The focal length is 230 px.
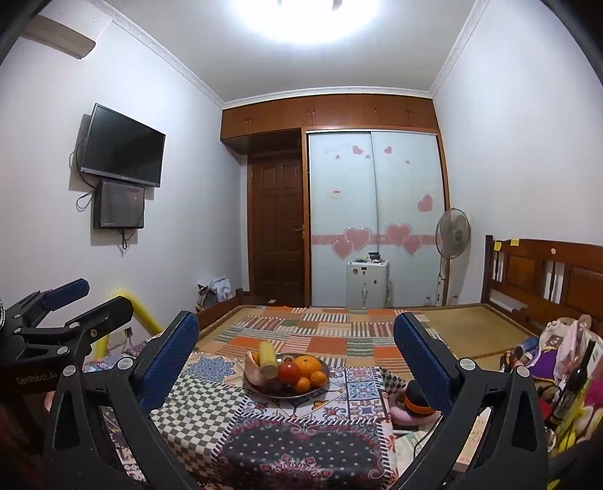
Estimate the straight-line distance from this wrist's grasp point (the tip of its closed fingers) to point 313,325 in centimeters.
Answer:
123.9

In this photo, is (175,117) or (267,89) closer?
(175,117)

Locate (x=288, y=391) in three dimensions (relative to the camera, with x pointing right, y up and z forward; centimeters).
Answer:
(-1.3, -29.3, 42.3)

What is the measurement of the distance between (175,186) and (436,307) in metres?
2.307

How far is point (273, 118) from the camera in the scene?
93.53 inches

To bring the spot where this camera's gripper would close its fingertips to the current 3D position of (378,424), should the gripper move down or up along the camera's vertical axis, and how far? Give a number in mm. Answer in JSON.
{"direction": "down", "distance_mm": 273}

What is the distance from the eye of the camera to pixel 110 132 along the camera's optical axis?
0.953 meters

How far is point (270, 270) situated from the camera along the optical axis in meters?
3.172

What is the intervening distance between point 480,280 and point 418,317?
2.517 ft

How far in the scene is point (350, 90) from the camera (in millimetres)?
2141

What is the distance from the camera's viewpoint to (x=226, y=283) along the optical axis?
7.534 ft

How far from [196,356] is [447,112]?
9.032ft

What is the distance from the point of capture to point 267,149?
2.942 m

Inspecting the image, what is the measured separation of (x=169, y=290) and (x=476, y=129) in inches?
113.38

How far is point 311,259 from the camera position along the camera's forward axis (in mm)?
2445

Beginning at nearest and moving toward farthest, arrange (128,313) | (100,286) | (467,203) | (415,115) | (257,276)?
(128,313) → (100,286) → (467,203) → (415,115) → (257,276)

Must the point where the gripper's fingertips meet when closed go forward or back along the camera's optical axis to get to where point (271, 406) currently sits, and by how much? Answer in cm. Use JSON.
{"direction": "forward", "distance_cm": 25.7}

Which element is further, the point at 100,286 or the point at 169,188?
the point at 169,188

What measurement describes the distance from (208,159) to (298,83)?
132.0 centimetres

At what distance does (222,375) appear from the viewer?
49.7 centimetres

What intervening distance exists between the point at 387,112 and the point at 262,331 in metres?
2.468

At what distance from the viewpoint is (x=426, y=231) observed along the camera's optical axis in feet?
7.007

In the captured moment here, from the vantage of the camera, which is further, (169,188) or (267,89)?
(267,89)

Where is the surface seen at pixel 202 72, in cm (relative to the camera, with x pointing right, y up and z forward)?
(-94.0, 180.6, 171.9)

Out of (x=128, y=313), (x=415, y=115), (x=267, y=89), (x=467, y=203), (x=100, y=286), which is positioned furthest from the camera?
(x=267, y=89)

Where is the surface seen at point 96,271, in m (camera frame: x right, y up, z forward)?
(-1.194, -0.130, 1.021)

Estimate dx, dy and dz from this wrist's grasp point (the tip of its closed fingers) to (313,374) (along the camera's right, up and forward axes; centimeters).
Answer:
(3.8, -21.8, 30.1)
